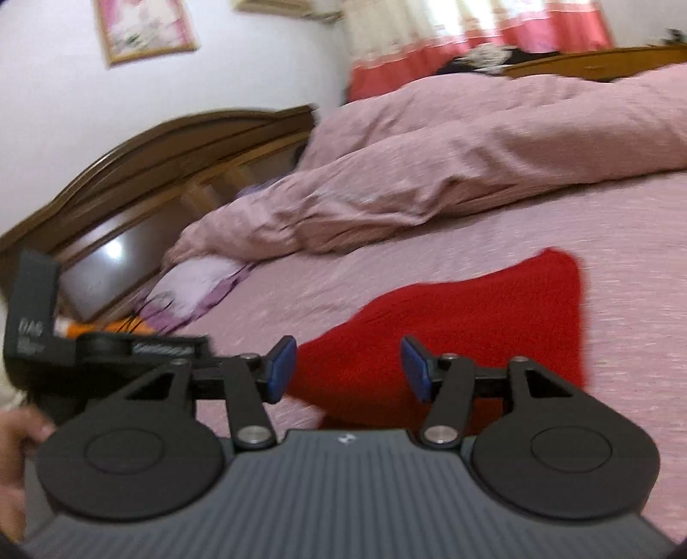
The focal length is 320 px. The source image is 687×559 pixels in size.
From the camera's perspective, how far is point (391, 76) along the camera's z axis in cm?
235.7

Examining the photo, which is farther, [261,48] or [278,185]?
[261,48]

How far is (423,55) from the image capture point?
221.8cm

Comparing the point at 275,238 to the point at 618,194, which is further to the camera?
the point at 275,238

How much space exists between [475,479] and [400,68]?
285.4cm

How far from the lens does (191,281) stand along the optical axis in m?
0.867

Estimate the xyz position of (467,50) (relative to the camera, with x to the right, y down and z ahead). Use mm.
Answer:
(1027, -1822, 2156)

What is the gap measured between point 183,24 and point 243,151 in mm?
934

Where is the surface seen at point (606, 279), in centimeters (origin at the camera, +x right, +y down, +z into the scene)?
(31.5, 2.1, 29.4)

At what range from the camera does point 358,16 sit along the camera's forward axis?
87.08 inches

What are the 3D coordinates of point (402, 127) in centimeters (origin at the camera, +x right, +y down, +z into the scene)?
(18.9, -46.7, 102.3)

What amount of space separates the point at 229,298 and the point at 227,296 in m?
0.029

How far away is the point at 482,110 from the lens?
0.851 m

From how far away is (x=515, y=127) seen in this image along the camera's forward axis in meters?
0.515

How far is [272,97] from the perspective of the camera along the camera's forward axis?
190.5 centimetres

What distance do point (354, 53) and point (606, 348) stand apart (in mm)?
2895

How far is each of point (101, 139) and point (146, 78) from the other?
0.427 m

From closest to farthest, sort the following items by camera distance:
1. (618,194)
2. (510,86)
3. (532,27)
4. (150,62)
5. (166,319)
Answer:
(618,194) < (166,319) < (510,86) < (150,62) < (532,27)

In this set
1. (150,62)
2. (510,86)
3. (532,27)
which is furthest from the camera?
(532,27)

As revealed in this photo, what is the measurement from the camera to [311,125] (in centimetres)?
212.7

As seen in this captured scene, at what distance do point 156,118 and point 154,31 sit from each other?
575 mm

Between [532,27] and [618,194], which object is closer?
[618,194]

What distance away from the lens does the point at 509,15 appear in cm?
175.5
